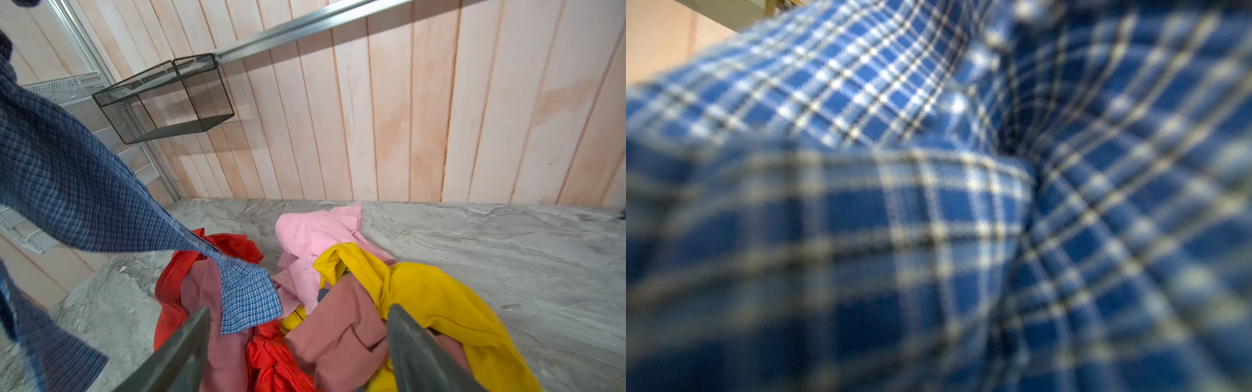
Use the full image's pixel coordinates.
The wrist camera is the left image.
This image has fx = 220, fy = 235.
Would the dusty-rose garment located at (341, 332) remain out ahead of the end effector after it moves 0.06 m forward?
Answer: yes
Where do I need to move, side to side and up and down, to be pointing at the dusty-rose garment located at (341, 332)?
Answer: 0.055 m right, 0.172 m down
